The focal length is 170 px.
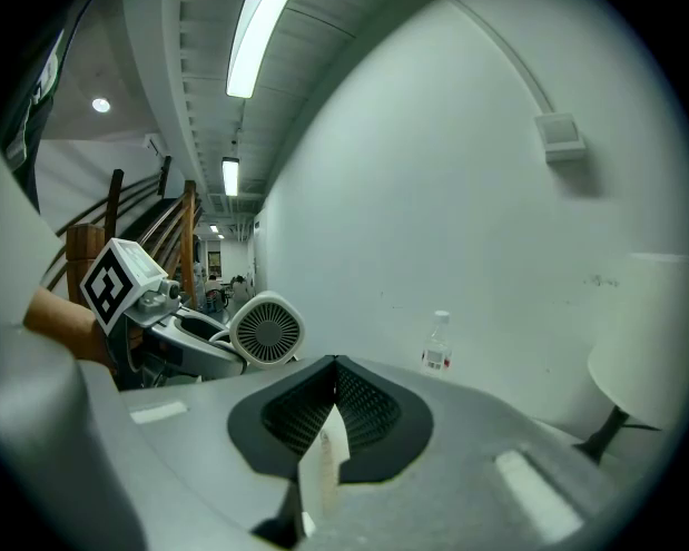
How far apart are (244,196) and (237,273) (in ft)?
6.39

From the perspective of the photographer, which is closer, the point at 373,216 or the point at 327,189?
the point at 373,216

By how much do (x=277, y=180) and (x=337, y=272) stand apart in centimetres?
183.6

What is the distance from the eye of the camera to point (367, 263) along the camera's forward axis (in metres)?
0.65

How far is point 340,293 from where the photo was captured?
830 mm

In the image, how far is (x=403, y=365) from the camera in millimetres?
517

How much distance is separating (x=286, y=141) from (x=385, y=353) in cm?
231.8

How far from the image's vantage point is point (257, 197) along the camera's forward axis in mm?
2961

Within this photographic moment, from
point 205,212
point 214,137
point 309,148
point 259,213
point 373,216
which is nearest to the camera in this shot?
point 373,216

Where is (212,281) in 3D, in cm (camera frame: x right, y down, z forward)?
(-307.3, 13.3, 329.4)

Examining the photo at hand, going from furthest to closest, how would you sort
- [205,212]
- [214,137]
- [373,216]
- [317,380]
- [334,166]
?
1. [205,212]
2. [214,137]
3. [334,166]
4. [373,216]
5. [317,380]

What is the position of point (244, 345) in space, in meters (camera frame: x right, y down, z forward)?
(-0.094, 0.067, 0.138)

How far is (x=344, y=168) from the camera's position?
2.422ft

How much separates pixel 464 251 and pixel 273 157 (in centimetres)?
274.3

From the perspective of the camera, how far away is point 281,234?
1761 millimetres

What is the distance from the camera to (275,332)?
14.9 cm

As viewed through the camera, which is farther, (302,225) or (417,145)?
(302,225)

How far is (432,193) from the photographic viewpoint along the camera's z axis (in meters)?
0.41

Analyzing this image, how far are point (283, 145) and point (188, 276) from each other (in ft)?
7.57

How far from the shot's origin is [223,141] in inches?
58.18

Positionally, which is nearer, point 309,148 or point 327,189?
point 327,189

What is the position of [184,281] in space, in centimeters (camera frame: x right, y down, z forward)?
(-237.7, 8.6, 191.8)

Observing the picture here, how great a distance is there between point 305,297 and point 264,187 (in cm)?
278.5
